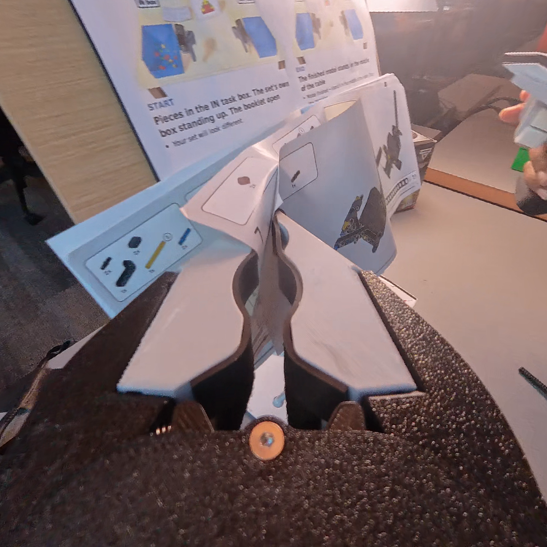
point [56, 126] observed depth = 132 mm
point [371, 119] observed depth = 286 mm
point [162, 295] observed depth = 89 mm
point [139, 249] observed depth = 163 mm
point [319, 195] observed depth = 185 mm
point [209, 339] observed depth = 76 mm
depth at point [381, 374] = 69 mm
